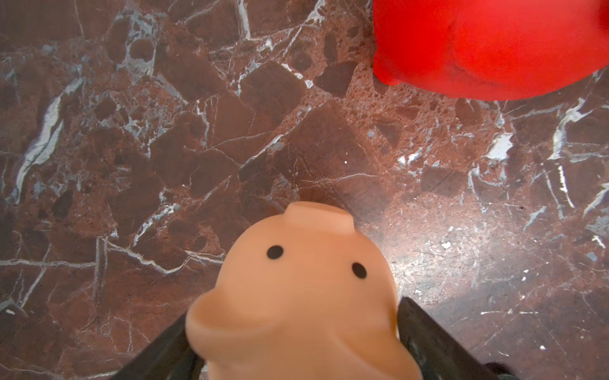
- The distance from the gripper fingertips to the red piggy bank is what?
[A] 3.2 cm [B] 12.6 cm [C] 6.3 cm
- B
